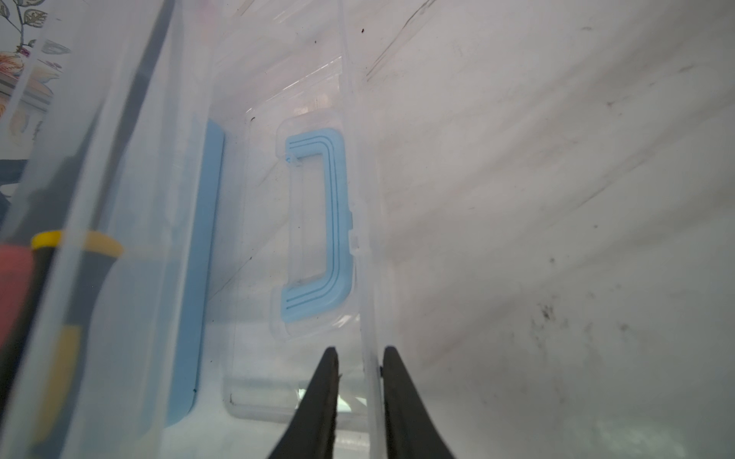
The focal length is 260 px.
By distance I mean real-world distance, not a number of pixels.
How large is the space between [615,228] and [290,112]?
228 mm

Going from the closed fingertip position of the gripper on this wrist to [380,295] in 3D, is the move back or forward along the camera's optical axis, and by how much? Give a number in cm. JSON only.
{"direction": "forward", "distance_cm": 5.4}

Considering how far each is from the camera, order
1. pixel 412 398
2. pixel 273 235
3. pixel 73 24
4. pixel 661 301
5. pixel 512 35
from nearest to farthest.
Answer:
pixel 412 398 < pixel 661 301 < pixel 512 35 < pixel 273 235 < pixel 73 24

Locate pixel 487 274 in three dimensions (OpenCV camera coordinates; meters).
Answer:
(0.064, 0.027, 0.128)

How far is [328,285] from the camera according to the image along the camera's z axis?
0.165m

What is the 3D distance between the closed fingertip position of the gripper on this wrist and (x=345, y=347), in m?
0.060

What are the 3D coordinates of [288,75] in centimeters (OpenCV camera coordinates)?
(-6.6, -12.7, 24.7)

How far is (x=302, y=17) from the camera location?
0.264 metres

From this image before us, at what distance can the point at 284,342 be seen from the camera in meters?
0.171

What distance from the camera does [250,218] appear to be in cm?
21.8

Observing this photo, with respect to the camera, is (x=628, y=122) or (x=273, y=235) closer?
(x=628, y=122)

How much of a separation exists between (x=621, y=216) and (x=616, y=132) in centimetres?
3.8

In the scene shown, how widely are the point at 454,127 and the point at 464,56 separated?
0.160ft

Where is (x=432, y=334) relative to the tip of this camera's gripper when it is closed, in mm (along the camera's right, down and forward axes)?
(39, 6, 38)

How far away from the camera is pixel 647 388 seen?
9.5 cm

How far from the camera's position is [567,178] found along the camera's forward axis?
0.122 metres

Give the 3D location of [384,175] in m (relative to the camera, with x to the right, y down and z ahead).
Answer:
(0.018, -0.025, 0.169)

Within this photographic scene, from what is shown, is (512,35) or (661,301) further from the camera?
(512,35)

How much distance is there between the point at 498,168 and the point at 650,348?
0.089m

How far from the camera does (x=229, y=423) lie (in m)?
0.175

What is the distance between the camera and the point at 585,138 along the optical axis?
124 millimetres

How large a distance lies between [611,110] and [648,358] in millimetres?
101

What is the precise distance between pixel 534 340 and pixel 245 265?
0.192m

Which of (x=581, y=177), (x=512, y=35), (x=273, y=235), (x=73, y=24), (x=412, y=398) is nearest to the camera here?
(x=412, y=398)

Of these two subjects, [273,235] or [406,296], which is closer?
[406,296]

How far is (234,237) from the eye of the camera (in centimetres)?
22.1

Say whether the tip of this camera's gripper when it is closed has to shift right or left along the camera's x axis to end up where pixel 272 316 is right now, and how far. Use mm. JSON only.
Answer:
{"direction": "left", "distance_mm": 59}
